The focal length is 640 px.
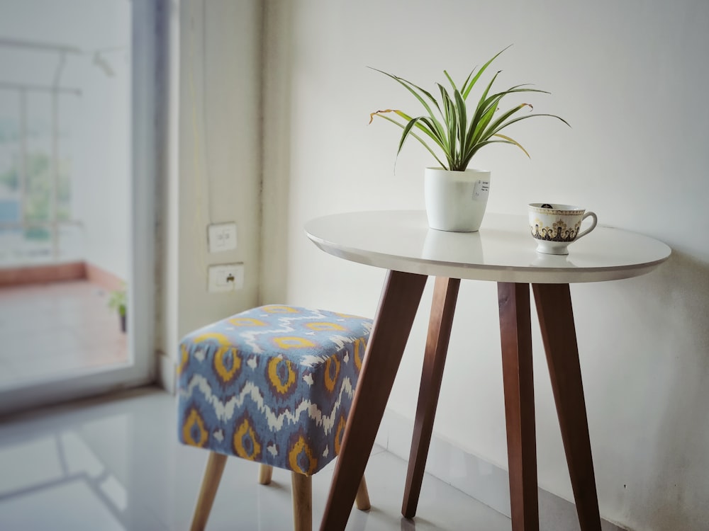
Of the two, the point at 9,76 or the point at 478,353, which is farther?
the point at 9,76

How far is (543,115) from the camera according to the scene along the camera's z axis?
1.35m

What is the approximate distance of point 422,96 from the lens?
161cm

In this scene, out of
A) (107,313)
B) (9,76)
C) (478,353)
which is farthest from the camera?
(107,313)

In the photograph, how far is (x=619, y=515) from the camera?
1.31 meters

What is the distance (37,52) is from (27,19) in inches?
3.5

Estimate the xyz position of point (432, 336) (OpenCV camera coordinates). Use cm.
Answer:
(17, 15, 136)

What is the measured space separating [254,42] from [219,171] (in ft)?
1.44

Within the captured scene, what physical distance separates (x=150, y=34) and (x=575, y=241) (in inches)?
59.4

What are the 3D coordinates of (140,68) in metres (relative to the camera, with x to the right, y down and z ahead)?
(-0.66, -0.61, 1.99)

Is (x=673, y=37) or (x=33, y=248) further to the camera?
(x=33, y=248)

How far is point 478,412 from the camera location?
5.12 ft

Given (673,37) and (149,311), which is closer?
(673,37)

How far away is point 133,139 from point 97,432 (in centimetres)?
89

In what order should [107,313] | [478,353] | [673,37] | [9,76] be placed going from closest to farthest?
[673,37]
[478,353]
[9,76]
[107,313]

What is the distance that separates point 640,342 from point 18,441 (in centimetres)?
156

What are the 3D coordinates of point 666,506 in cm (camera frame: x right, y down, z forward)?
(60, 46, 123)

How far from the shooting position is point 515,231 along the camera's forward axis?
1190mm

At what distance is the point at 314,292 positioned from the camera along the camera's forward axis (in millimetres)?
2027

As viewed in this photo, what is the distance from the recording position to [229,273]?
7.04ft

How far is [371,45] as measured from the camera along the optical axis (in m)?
1.75

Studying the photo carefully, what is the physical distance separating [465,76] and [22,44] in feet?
4.18

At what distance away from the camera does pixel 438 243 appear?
102 centimetres
